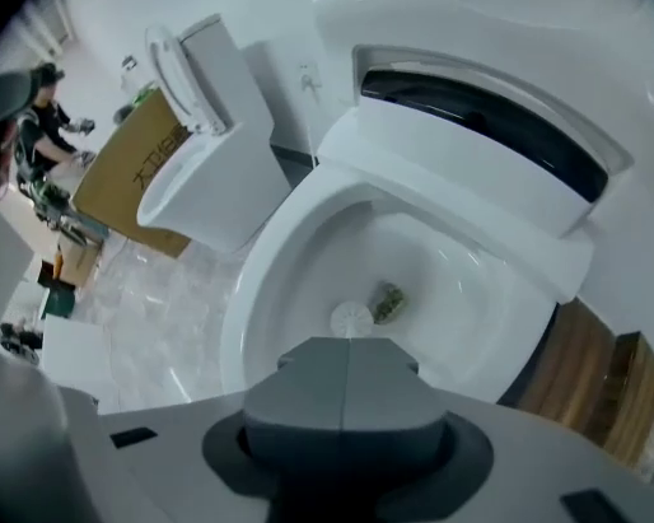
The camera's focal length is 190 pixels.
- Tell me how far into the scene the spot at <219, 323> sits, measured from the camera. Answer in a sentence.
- The spot at <219, 323> sits 73.5 cm from the camera.
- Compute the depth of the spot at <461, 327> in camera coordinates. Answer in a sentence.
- The photo places the spot at <461, 327> at a depth of 24.6 cm.
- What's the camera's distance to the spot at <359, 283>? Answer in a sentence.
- The depth at the spot at <359, 283> is 40.6 cm.
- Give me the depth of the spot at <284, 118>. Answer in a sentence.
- The distance from the camera to the spot at <284, 118> is 70.7 cm.
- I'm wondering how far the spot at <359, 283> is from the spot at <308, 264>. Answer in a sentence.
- Measured point to point, the spot at <308, 264> and the spot at <359, 283> are 13.0 cm apart.
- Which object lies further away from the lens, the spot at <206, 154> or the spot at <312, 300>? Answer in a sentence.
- Of the two, the spot at <206, 154> and the spot at <312, 300>, the farther is the spot at <206, 154>.
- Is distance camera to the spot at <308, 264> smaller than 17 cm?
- Nope
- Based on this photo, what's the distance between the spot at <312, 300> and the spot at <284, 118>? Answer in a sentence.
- As the crow flies, the spot at <312, 300> to the spot at <284, 118> is 76.1 cm.
